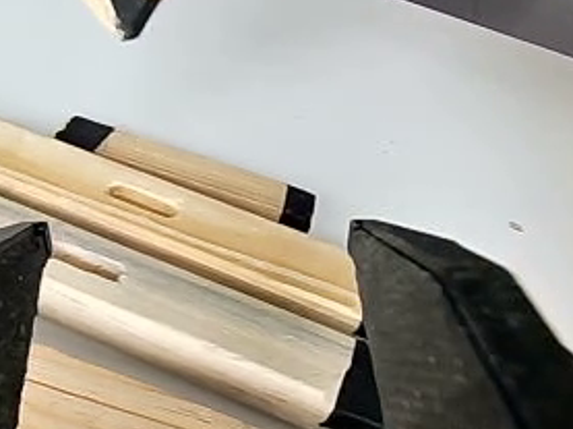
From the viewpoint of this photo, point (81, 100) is 13.4 inches away.
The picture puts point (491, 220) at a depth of 14.8 inches.
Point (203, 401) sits 8.8 inches from the camera.
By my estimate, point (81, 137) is 11.5 inches from the camera.
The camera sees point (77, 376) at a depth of 7.4 inches.
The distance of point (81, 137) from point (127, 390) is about 5.7 inches.
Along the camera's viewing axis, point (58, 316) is 8.5 inches out.
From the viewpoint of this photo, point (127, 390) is 7.6 inches away.
